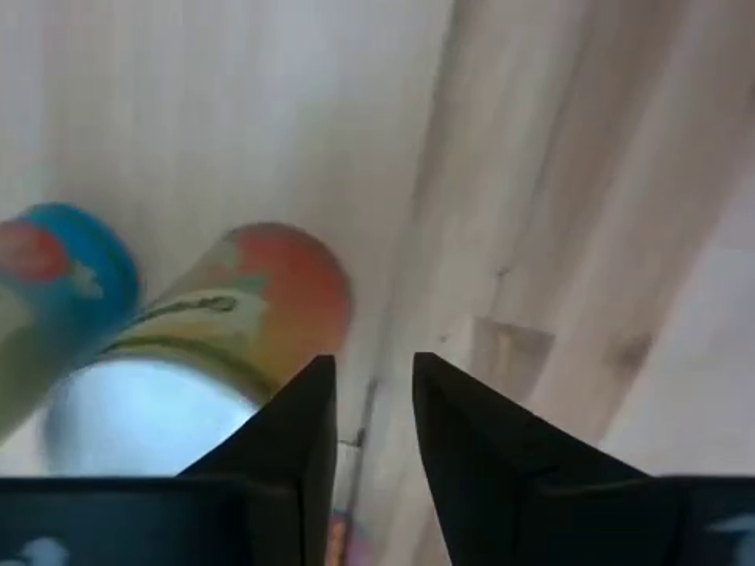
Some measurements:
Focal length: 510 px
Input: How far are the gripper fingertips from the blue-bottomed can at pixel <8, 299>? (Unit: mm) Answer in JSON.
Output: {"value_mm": 121}
